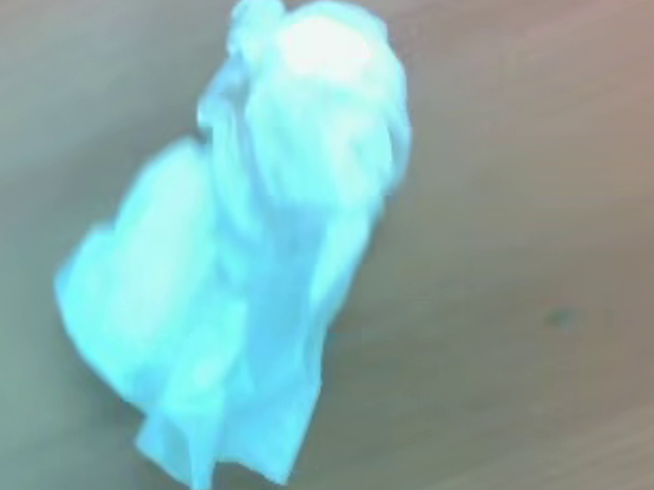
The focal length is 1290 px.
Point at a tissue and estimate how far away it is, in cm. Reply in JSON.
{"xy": [242, 239], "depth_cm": 25.3}
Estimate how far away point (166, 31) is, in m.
0.28
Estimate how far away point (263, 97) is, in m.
0.25
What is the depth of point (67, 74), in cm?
28.1
